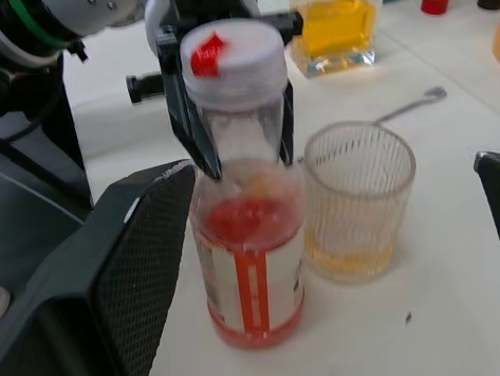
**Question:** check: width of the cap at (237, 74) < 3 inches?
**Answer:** yes

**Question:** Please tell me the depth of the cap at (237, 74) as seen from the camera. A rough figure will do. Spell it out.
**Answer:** five inches

